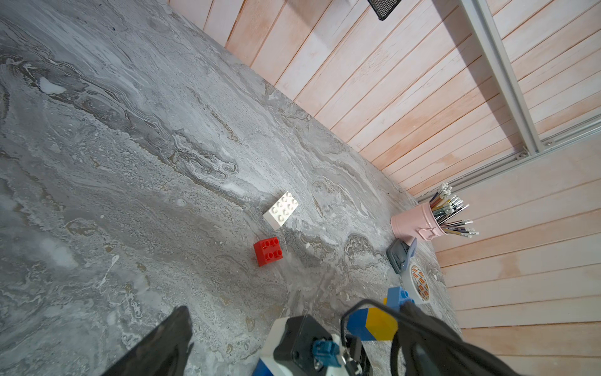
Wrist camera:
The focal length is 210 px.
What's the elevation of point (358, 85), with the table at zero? Its height is 128 millimetres.
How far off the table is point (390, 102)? Its height is 155 millimetres.
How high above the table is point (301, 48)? It's 102 millimetres up.
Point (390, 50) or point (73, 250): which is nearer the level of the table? It's point (73, 250).
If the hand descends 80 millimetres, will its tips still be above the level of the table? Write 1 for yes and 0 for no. 1
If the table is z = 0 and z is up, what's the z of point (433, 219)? It's 106 millimetres up.
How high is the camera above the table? The camera is at 271 millimetres.
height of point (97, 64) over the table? Its height is 0 millimetres.
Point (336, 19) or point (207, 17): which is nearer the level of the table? Point (207, 17) is lower.
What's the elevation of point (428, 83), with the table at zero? Its height is 241 millimetres.
